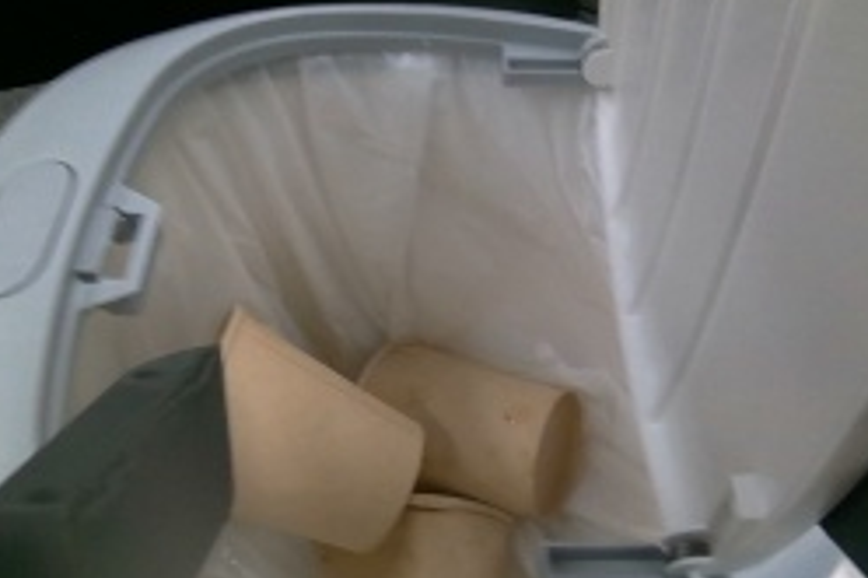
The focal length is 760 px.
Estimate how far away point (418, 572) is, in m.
0.29
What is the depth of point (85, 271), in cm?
16.9
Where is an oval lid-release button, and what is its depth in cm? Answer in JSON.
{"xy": [12, 243], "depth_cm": 16.9}
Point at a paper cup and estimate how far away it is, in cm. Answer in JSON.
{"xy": [498, 418], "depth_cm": 30.4}
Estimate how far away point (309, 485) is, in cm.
25.5
